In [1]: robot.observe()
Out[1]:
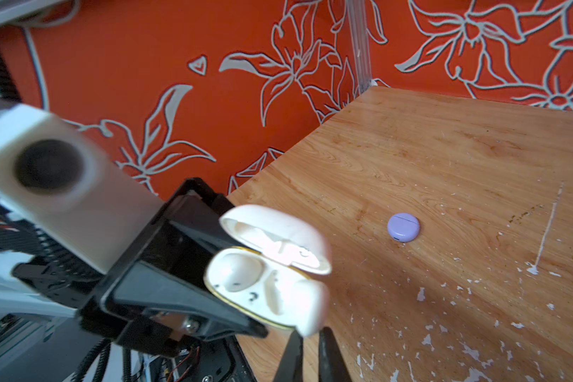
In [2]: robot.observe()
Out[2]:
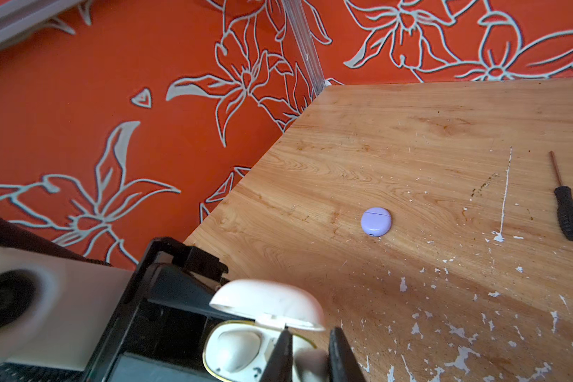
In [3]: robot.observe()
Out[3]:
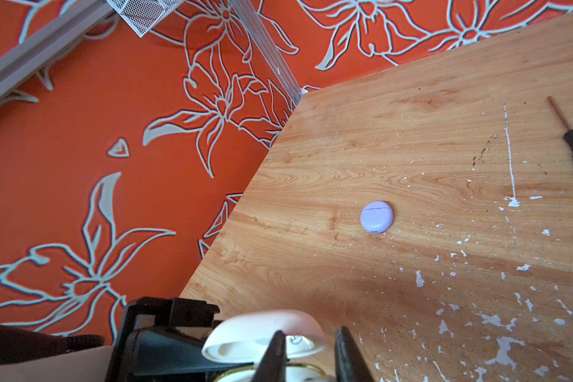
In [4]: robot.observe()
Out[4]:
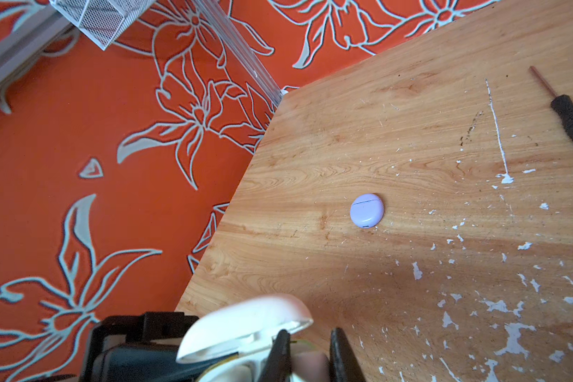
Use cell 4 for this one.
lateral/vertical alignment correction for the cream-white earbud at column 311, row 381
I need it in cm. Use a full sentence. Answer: Move 0.1 centimeters right and 0.4 centimeters down to align with the cream-white earbud at column 311, row 381.
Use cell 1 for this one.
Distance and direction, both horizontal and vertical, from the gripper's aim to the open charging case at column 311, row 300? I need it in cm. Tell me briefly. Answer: The offset is 0.1 centimeters right and 1.4 centimeters up.
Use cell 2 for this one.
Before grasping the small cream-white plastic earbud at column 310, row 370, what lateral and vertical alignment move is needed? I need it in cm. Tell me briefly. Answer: That's 0.1 centimeters right and 0.6 centimeters down.
